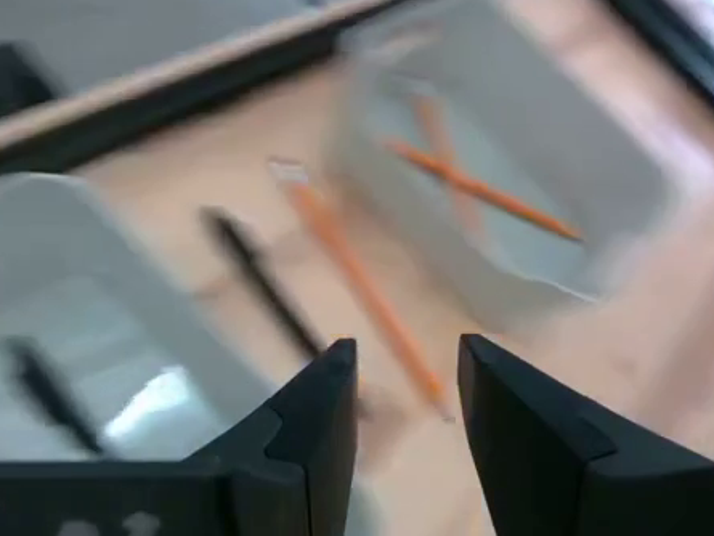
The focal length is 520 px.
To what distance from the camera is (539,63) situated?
341 millimetres

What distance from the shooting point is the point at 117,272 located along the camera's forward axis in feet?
0.760

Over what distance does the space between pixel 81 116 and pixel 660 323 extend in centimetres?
40.5

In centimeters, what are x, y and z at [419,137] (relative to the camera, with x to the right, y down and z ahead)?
(4.5, -9.3, 37.2)

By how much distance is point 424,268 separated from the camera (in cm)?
33.2

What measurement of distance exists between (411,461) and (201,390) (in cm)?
11.7

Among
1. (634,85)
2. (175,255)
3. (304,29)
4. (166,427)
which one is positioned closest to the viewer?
(166,427)

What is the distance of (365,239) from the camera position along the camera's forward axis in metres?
0.328

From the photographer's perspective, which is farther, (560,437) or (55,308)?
(55,308)

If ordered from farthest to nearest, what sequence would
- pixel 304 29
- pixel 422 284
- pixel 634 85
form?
pixel 634 85
pixel 304 29
pixel 422 284

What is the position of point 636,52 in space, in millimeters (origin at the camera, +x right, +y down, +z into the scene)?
(282, -218, 521)

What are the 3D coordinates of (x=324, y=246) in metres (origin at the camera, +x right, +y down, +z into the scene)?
(-0.019, -0.013, 0.317)

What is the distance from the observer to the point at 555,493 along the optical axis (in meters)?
0.065

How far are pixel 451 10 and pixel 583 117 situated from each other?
0.366ft

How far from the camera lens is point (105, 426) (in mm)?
240

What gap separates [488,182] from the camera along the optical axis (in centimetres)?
37.9

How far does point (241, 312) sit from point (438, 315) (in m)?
0.120

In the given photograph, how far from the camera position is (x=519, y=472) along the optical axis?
7.5 centimetres

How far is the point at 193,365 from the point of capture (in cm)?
23.9

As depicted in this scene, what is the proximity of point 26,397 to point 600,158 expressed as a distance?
1.177 ft

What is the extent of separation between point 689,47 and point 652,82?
6.6 cm

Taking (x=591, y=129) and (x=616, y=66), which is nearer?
(x=591, y=129)

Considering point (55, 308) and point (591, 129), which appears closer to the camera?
point (55, 308)
